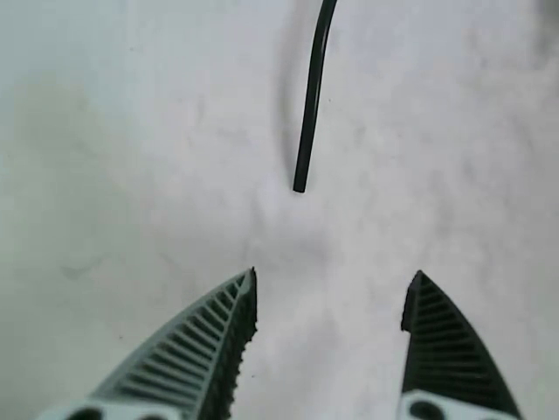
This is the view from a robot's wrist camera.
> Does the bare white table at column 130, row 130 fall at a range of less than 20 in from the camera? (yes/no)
Yes.
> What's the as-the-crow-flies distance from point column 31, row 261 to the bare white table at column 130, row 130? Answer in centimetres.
7.0 cm.
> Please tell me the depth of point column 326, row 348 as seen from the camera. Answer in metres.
0.155 m.
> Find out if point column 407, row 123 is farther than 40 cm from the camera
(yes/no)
No.
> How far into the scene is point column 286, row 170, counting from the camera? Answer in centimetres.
16.4 cm.
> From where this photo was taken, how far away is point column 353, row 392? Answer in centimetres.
15.2 cm.
